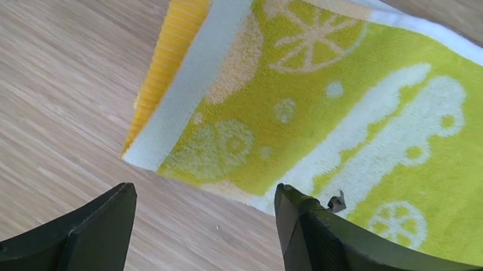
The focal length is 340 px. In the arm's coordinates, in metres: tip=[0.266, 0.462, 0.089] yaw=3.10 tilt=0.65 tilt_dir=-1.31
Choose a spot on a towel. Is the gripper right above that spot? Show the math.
Towel: at (289, 79)
Going straight down, the gripper lands at: (219, 167)
Error right in the image ≈ 0.034 m
Error up in the image ≈ 0.047 m
Image right, in the arm's axes = (cos(yaw), sin(yaw)) = (cos(3.10), sin(3.10)) = (-0.999, 0.042)
Image up, in the arm's axes = (-sin(yaw), cos(yaw)) = (-0.042, -0.999)
Move = error right × image right + error up × image up = 0.034 × (-0.999, 0.042) + 0.047 × (-0.042, -0.999) = (-0.036, -0.046) m
Target = tip + move = (0.266, 0.462) + (-0.036, -0.046) = (0.230, 0.416) m
Distance to move = √((-0.036)² + (-0.046)²) = 0.058 m
Lined up (within 0.02 m)? 0.058 ≥ 0.02, so no
